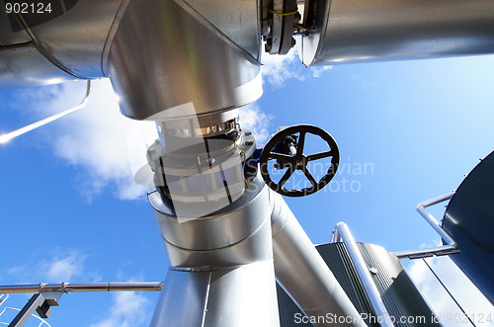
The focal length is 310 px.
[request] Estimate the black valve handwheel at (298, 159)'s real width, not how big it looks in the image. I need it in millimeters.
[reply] 290
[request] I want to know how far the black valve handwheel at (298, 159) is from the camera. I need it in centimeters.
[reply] 112.8
